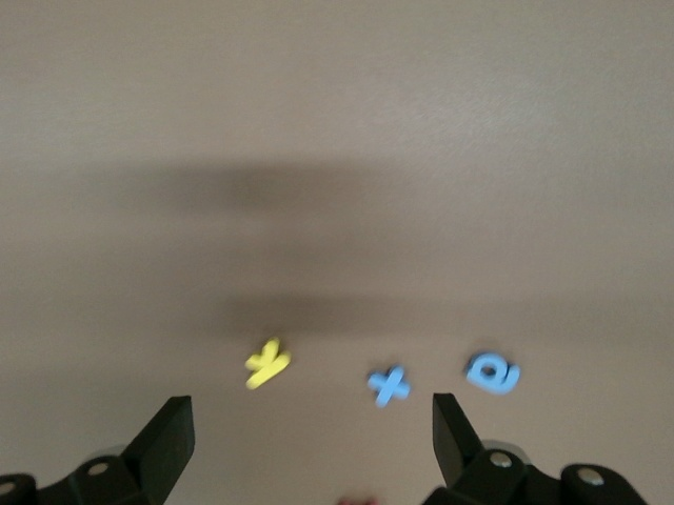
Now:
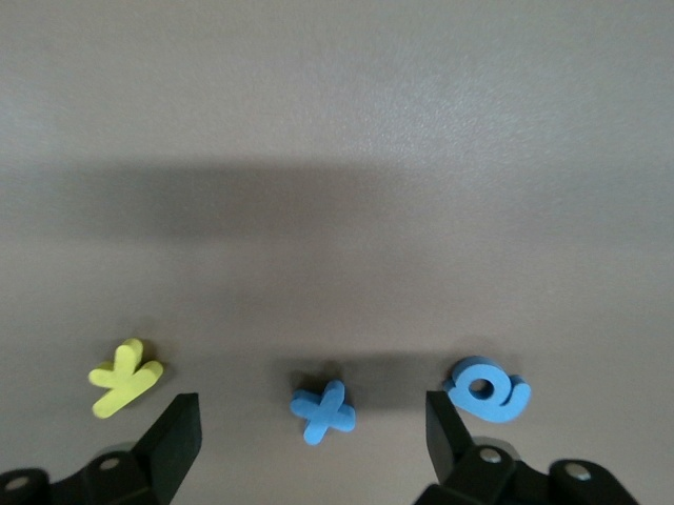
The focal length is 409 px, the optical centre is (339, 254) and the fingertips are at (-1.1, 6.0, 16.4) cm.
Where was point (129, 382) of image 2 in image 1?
[269, 366]
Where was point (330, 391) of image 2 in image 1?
[393, 372]
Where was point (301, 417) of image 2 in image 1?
[374, 389]
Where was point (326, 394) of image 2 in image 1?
[391, 374]
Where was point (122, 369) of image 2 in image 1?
[266, 358]
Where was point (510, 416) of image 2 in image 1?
[505, 389]
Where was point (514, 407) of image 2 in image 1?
[509, 383]
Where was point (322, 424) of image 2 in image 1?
[387, 394]
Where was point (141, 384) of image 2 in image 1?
[276, 367]
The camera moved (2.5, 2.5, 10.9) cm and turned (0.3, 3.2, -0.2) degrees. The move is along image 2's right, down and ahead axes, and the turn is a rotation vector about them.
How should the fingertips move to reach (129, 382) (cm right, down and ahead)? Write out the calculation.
Match in image 1: (269, 366)
Lens distortion: small
Without the rotation = (269, 366) rotated by (-0.3, -3.2, 0.2) degrees = (245, 369)
Parallax in x = 245 - 129 = 116 px
Pixels from centre = 245 - 339 = -94 px
Depth = (focal length · move right - pixels from centre · move ahead) / parallax = (409 · 2.5 - (-94) · 10.9) / 116 = (1022.5 - (-1024.6)) / 116 = 2047.1 / 116 = 17.6 cm
Right of the camera ≈ -9.2 cm
Down from the camera ≈ 5.6 cm
Offset = (right, down, depth) - fingertips = (-9.2, 5.6, 17.6) - (-1.1, 6.0, 16.4) = (-8.1, -0.4, 1.2) cm
Between the fingers? no
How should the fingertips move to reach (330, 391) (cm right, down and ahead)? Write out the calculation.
Match in image 1: (393, 372)
Lens distortion: small
Without the rotation = (393, 372) rotated by (-0.3, -3.2, 0.2) degrees = (370, 374)
Parallax in x = 370 - 330 = 40 px
Pixels from centre = 370 - 339 = 31 px
Depth = (focal length · move right - pixels from centre · move ahead) / parallax = (409 · 2.5 - 31 · 10.9) / 40 = (1022.5 - 337.9) / 40 = 684.6 / 40 = 17.1 cm
Right of the camera = (x - centre x) · depth / focal length = (330 - 339) · 17.1 / 409 = -0.4 cm
Down from the camera = (y - centre y) · depth / focal length = (391 - 254) · 17.1 / 409 = 5.7 cm
Offset = (right, down, depth) - fingertips = (-0.4, 5.7, 17.1) - (-1.1, 6.0, 16.4) = (0.7, -0.3, 0.7) cm
Between the fingers? maybe
